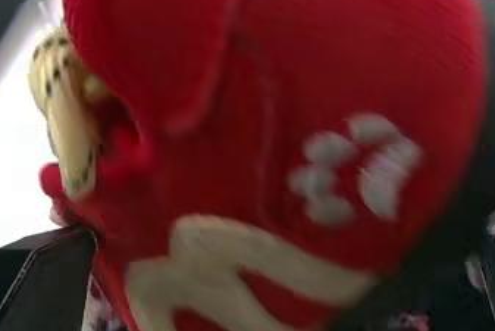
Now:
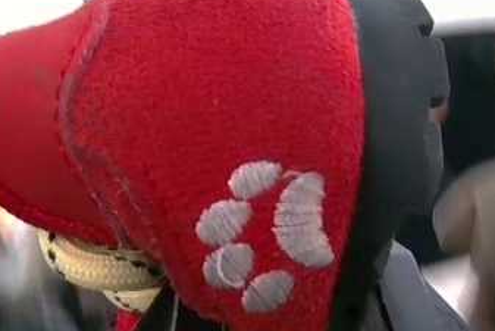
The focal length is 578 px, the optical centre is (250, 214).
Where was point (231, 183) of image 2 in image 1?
moved
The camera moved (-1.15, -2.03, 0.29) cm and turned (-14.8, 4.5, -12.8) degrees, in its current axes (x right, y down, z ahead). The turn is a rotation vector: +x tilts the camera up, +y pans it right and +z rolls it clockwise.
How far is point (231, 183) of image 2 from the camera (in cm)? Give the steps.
Match in image 1: it moved, so can't triangulate
Depth ≈ 6.2 cm
